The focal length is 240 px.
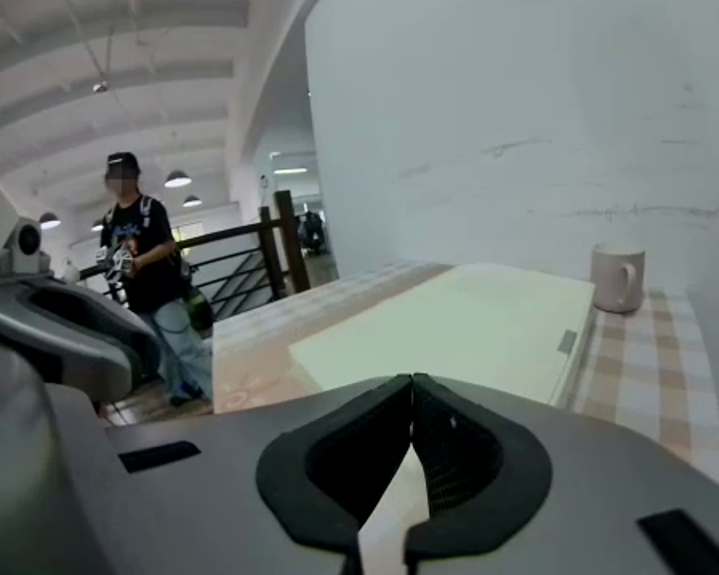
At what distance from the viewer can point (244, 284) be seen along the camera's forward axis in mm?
2970

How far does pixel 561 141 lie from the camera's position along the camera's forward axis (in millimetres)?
301

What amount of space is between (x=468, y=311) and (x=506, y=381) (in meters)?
0.104

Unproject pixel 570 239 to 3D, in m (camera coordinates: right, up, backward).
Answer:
(0.407, 0.085, -0.353)

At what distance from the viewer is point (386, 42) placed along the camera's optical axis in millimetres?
550

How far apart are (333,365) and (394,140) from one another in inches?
28.46

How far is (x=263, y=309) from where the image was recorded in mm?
626

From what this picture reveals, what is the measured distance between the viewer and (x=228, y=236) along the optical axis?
2.039m

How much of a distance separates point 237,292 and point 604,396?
334.3 cm

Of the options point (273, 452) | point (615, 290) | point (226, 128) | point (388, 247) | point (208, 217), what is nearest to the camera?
point (273, 452)

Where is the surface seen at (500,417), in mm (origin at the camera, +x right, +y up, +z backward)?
(43, -43, -66)

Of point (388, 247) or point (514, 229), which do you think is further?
point (388, 247)

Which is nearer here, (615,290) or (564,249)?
(615,290)

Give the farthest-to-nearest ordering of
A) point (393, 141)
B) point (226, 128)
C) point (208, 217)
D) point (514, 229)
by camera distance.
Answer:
point (208, 217), point (226, 128), point (393, 141), point (514, 229)

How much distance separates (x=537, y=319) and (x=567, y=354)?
0.061m

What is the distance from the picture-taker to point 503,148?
1.332ft

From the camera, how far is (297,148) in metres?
4.329

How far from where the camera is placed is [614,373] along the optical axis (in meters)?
0.160

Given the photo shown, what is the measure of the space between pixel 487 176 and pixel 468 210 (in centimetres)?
10.0

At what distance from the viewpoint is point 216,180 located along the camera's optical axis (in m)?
5.133

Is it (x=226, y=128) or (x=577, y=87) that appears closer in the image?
(x=577, y=87)

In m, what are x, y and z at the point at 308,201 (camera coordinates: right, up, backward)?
(-1.135, 1.818, -5.004)

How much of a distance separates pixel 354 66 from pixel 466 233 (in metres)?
0.789
